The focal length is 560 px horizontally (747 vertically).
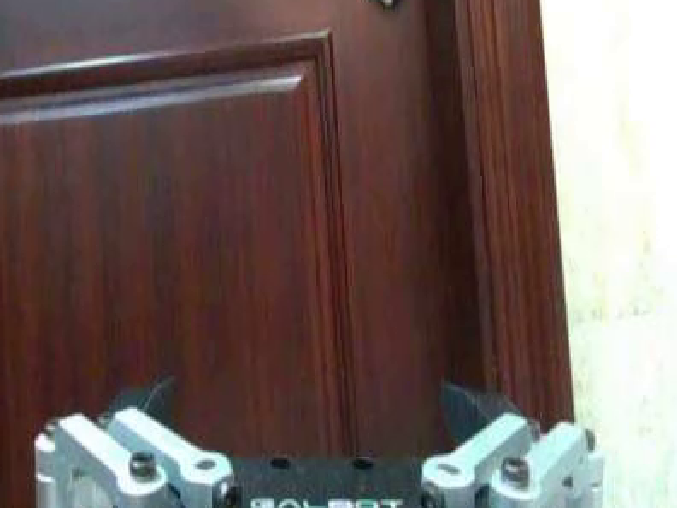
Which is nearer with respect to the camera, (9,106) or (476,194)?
(476,194)

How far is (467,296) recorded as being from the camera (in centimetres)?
58.9

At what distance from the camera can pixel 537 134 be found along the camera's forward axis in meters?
0.544

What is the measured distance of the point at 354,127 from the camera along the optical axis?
2.120 ft

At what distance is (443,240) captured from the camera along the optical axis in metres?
0.638

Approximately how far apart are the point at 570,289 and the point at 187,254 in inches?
15.88

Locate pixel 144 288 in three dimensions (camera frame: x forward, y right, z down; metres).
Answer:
(0.626, -0.225, 0.030)

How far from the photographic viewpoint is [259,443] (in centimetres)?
63.8

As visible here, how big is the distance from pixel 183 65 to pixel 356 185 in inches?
8.95

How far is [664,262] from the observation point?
22.54 inches

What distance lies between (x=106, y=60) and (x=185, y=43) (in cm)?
9.4

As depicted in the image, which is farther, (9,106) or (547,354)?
(9,106)

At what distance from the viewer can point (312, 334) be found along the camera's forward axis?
0.643 m

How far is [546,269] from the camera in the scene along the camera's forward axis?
0.544m

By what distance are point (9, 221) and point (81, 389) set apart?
16.9 cm

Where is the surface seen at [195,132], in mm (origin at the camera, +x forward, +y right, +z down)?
(630, -167, -106)

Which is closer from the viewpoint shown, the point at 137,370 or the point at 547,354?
the point at 547,354

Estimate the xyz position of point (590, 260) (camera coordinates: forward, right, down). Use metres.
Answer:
(0.567, 0.242, 0.004)

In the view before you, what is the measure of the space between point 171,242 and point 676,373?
0.526 meters

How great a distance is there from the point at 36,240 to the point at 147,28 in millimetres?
227

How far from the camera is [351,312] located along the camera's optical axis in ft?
2.121
